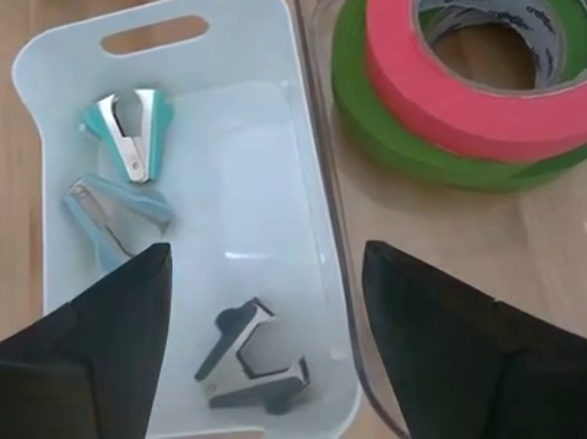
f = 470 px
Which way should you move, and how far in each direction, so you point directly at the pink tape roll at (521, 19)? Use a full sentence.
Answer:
Lining the jaws up with the pink tape roll at (521, 19) requires a translation of 0.133 m right and 0.050 m up.
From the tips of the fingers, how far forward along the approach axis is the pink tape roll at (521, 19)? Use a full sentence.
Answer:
Along the tool axis, the pink tape roll at (521, 19) sits beyond the tool tip by 0.145 m.
